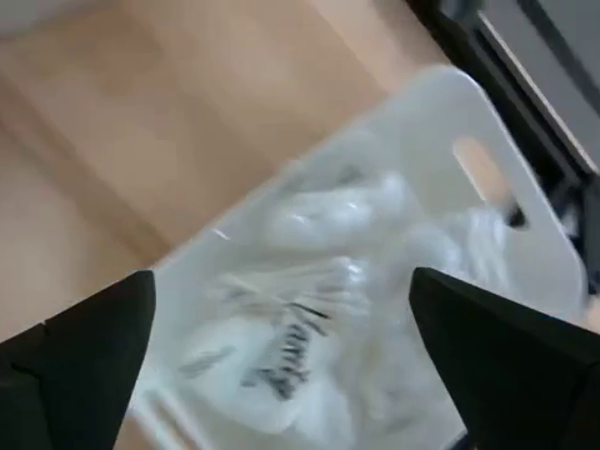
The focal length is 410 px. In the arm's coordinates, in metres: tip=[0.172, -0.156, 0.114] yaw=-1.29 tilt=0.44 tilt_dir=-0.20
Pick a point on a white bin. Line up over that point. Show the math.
White bin: pixel (401, 138)
Where the gripper would land: (228, 265)
Offset right in the picture ≈ 0.096 m
Offset up in the picture ≈ 0.071 m
Picture right, in the arm's axes = (cos(yaw), sin(yaw)) = (cos(-1.29), sin(-1.29)) = (0.277, -0.961)
Picture up, in the arm's axes = (-sin(yaw), cos(yaw)) = (0.961, 0.277)
Move = offset right × picture right + offset up × picture up = 0.096 × (0.277, -0.961) + 0.071 × (0.961, 0.277) = (0.095, -0.073) m
Target = tip + move = (0.172, -0.156) + (0.095, -0.073) = (0.267, -0.229) m
Distance to move = √(0.095² + (-0.073)²) = 0.120 m
Lined up before the move (within 0.02 m)? 0.120 ≥ 0.02, so no
